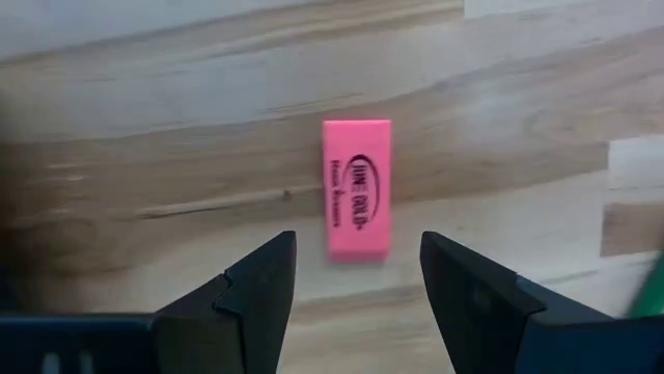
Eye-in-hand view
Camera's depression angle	75°
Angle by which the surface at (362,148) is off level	2°
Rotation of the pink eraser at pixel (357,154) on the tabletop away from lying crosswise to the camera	87°
